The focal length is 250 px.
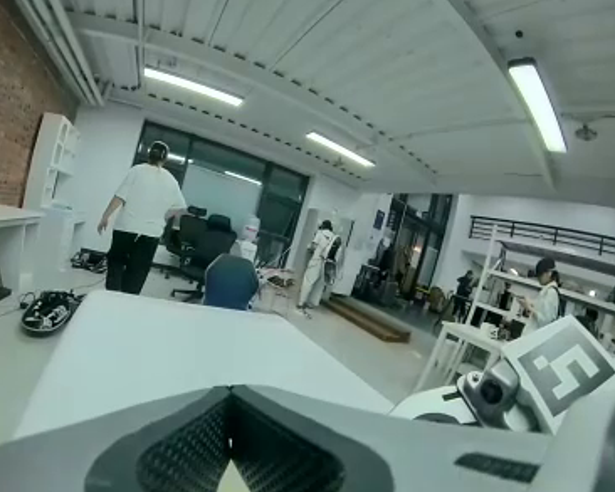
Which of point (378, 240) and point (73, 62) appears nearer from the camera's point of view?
point (73, 62)

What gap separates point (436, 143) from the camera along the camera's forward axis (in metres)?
3.541

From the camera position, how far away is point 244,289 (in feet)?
6.388

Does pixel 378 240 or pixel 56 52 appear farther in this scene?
pixel 378 240

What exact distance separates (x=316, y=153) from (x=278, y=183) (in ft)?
3.283

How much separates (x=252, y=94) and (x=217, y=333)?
11.895 feet

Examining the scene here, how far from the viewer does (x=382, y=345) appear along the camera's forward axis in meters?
3.856

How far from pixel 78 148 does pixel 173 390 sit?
13.995 ft

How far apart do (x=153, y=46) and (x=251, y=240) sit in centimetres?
327.0

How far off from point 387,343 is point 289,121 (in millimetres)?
3810

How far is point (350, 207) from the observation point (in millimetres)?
5412

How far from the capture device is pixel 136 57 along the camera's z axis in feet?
7.762

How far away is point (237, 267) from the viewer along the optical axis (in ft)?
6.408

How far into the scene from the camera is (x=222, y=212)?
459.4 cm

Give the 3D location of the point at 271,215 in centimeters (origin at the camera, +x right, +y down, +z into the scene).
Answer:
(-68.1, -59.4, 494.9)

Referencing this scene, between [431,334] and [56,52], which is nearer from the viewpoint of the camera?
[56,52]

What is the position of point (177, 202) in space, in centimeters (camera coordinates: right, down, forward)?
(-113.5, -41.3, 205.5)

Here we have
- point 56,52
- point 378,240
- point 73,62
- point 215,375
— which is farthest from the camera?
point 378,240

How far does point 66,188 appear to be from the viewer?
2789 mm

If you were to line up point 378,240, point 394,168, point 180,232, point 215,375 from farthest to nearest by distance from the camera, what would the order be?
1. point 378,240
2. point 394,168
3. point 180,232
4. point 215,375

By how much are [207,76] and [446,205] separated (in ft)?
17.158

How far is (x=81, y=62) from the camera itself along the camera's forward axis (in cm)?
175.2

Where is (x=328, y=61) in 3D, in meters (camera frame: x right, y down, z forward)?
(0.317, -1.875, 2.407)
